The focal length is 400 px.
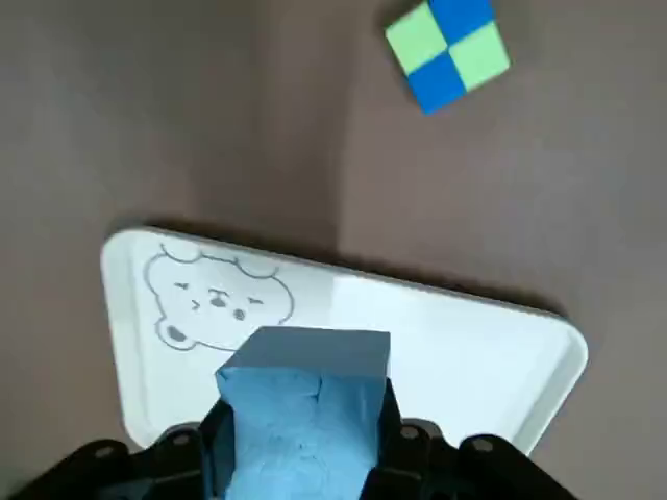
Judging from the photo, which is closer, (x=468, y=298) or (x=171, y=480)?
(x=171, y=480)

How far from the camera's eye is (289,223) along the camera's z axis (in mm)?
242

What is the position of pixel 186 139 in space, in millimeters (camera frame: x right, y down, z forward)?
(-84, -63, 226)

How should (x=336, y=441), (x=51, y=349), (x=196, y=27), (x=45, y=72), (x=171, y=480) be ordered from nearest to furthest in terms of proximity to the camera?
1. (x=171, y=480)
2. (x=336, y=441)
3. (x=196, y=27)
4. (x=45, y=72)
5. (x=51, y=349)

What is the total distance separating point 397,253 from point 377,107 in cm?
8.4

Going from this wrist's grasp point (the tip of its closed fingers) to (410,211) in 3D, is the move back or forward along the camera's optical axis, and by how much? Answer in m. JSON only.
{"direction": "forward", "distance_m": 0.072}

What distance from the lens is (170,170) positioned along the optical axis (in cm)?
23.6

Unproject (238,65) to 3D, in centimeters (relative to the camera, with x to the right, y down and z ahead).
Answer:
(-4.9, -9.5, 20.4)

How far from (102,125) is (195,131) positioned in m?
0.056

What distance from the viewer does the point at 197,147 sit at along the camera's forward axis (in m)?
0.227

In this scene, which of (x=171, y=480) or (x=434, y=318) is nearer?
(x=171, y=480)

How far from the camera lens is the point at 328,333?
16.4 centimetres

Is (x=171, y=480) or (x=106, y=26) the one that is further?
(x=106, y=26)

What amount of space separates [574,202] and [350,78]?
0.439 feet

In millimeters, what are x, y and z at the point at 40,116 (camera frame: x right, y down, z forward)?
(-171, -79, 232)

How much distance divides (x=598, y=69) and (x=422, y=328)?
0.166 metres

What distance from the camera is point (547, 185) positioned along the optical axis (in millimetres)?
210

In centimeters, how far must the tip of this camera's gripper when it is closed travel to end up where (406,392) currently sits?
15.2

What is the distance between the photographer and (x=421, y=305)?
0.252m

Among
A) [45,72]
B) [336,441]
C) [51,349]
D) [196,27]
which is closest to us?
[336,441]

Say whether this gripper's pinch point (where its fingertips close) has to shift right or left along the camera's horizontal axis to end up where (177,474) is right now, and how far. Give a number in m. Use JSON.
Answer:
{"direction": "left", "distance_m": 0.025}

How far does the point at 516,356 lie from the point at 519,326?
0.024 meters

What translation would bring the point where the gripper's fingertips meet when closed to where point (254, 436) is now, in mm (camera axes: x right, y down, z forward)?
(-17, 5, -26)

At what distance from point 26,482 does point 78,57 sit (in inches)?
17.73

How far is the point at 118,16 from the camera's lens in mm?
201

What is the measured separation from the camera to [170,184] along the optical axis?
0.241m

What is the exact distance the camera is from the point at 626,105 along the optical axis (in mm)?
188
